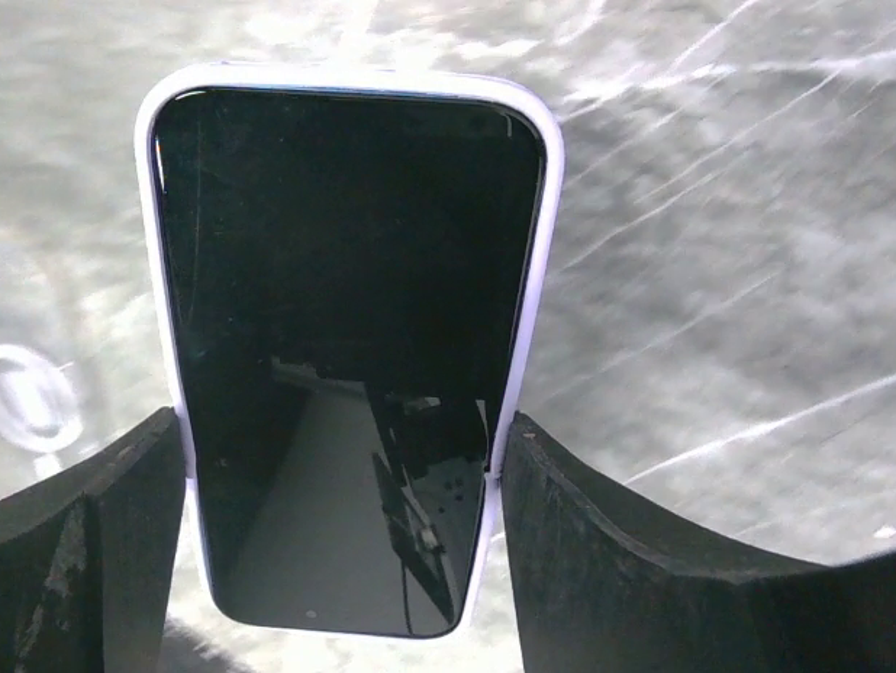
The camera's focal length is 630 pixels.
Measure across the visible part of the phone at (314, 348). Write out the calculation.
Physical span ≈ 7.3 cm
Endpoints: (163, 339), (526, 362)
Span in pixels = √((526 - 163)² + (362 - 339)²) = 364 px
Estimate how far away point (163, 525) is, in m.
0.12
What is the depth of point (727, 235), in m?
0.17
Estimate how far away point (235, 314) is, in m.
0.12
